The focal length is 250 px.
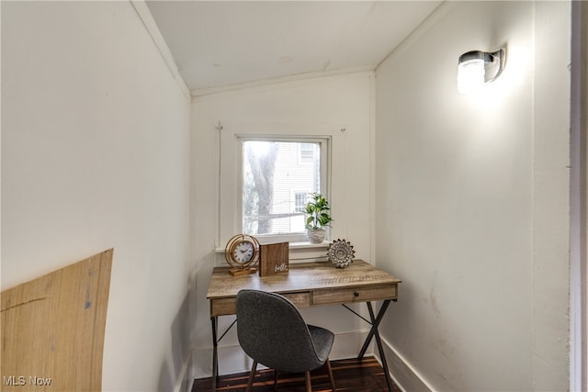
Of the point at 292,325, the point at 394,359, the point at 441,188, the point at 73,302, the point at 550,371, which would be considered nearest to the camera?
the point at 73,302

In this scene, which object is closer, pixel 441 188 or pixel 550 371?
pixel 550 371

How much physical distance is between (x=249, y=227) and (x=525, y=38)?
6.17ft

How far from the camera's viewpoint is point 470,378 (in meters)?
1.25

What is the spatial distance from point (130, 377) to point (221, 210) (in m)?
1.17

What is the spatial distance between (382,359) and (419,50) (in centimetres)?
204

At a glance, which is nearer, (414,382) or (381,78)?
(414,382)

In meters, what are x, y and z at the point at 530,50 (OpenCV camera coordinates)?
(0.90, -0.55, 0.95)

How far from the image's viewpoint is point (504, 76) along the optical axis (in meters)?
1.06

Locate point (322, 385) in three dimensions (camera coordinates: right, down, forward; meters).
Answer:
(0.21, 1.34, 1.78)

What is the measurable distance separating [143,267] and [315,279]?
1031 mm

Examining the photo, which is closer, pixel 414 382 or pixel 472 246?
pixel 472 246

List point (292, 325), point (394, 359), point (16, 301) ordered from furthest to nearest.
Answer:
point (394, 359) → point (292, 325) → point (16, 301)

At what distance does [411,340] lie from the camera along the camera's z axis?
1.70 metres

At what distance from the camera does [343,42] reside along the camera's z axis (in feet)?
5.28

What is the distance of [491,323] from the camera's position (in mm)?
1136

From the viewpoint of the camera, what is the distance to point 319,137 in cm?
210

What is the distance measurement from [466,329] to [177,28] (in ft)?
6.60

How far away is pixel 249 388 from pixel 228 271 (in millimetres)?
726

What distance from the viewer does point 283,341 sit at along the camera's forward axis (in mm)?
1229

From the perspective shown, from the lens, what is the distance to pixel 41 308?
0.46 meters

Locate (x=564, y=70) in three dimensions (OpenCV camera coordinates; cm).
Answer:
(85, -39, 78)

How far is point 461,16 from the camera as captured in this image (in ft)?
4.19
